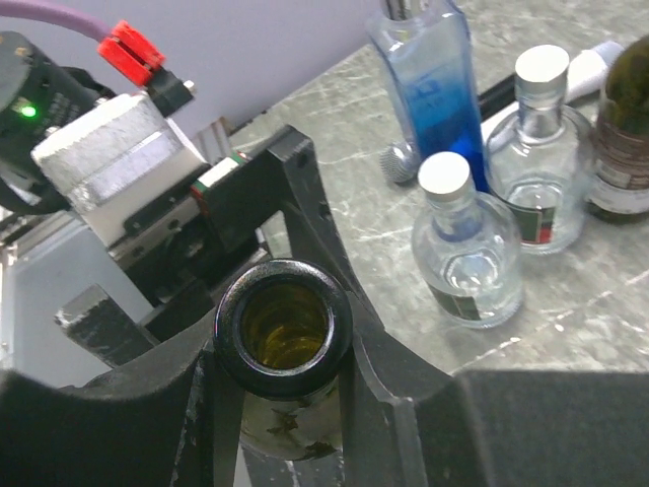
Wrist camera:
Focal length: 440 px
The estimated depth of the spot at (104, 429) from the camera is 4.8 cm.
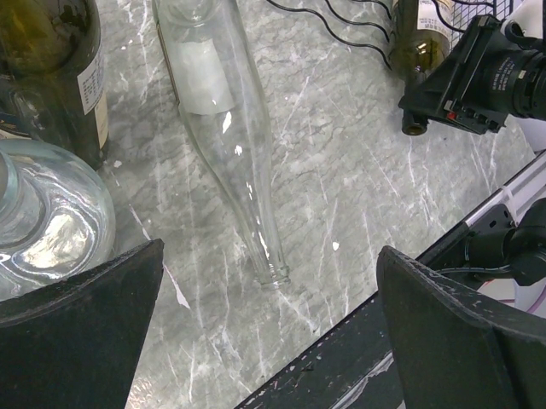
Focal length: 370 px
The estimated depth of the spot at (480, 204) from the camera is 52.8 cm.
